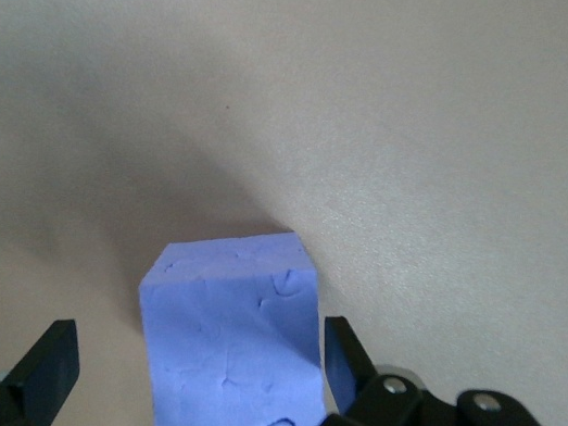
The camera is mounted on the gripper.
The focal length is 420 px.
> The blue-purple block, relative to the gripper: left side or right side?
right
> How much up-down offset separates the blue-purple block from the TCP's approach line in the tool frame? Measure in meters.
0.016 metres up
